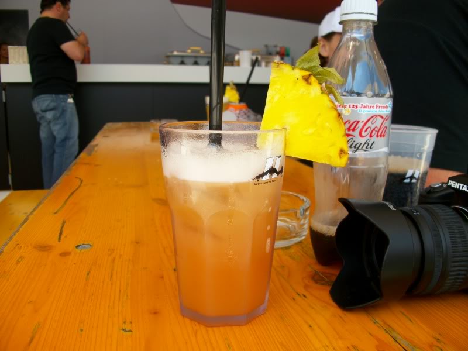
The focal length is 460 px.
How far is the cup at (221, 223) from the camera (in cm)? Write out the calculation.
Endpoints: (224, 122), (224, 324)
Real size ≈ 14.3 cm
Size in pixels = 324 − 122 = 202 px
Depth = focal length × real size / size in pixels = 460 × 14.3 / 202 = 32.6 cm
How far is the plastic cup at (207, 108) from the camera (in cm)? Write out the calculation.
Endpoints: (208, 95), (208, 120)
Real size ≈ 8.8 cm
Size in pixels = 120 − 95 = 25 px
Depth = focal length × real size / size in pixels = 460 × 8.8 / 25 = 161.9 cm
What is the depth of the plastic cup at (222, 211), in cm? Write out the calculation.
Endpoints: (223, 122), (223, 325)
Real size ≈ 14.4 cm
Size in pixels = 325 − 122 = 203 px
Depth = focal length × real size / size in pixels = 460 × 14.4 / 203 = 32.6 cm
